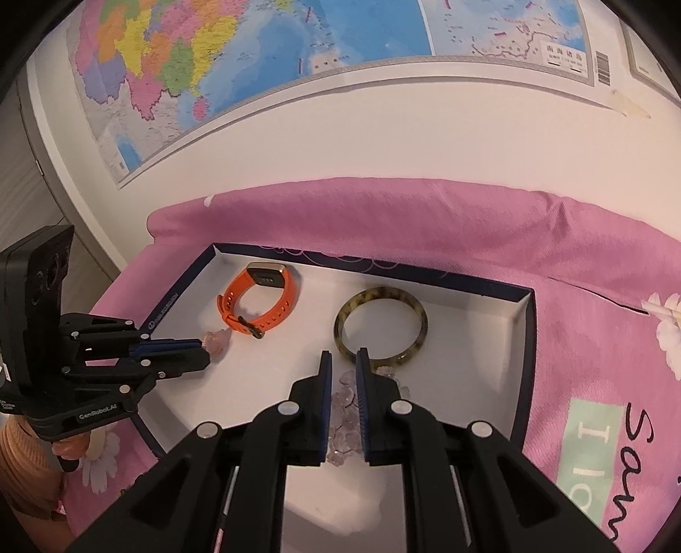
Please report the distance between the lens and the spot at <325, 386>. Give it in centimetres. Close to 8.7 centimetres.
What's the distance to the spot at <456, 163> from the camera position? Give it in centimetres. Maybe 20.0 centimetres.
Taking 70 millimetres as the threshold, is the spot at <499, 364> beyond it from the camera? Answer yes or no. Yes
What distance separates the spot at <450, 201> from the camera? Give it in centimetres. 20.7 centimetres, roughly.
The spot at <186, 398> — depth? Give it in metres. It's roughly 0.166 metres from the lens.
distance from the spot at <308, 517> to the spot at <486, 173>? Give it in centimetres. They're about 28.1 centimetres apart.
